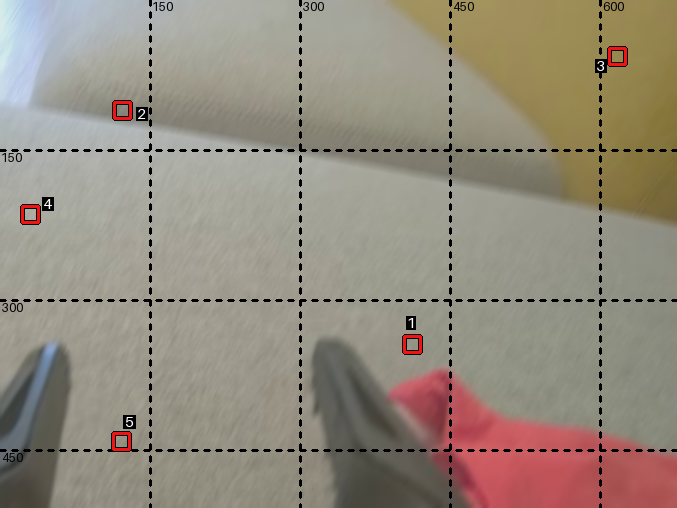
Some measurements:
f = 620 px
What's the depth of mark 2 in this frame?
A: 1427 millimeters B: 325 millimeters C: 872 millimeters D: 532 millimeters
D

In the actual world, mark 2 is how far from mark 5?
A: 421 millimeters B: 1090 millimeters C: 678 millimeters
A

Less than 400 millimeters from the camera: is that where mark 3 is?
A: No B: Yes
A

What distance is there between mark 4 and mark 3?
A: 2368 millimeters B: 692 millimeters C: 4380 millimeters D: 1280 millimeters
B

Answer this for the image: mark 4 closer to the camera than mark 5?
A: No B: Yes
A

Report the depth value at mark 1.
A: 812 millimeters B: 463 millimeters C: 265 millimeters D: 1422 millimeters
C

